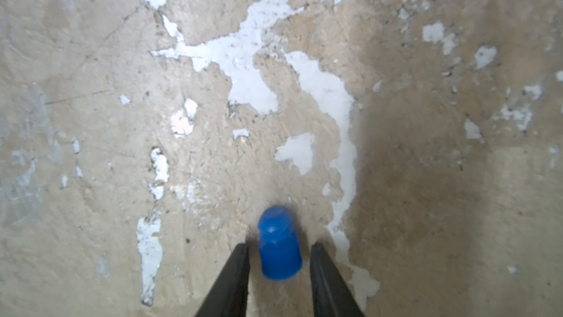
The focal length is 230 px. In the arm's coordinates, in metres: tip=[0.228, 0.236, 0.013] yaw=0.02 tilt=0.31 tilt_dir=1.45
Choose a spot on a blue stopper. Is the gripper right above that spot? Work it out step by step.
Blue stopper: at (278, 249)
Where the gripper would land: (279, 258)
Error right in the picture ≈ -0.001 m
Error up in the picture ≈ 0.008 m
Picture right, in the arm's axes = (cos(yaw), sin(yaw)) = (cos(0.02), sin(0.02)) = (1.000, 0.020)
Picture up, in the arm's axes = (-sin(yaw), cos(yaw)) = (-0.020, 1.000)
Move = error right × picture right + error up × picture up = -0.001 × (1.000, 0.020) + 0.008 × (-0.020, 1.000) = (-0.001, 0.008) m
Goal = tip + move = (0.228, 0.236) + (-0.001, 0.008) = (0.227, 0.244) m
Distance to move = √((-0.001)² + 0.008²) = 0.008 m
Lined up (within 0.02 m)? 0.008 < 0.02, so yes
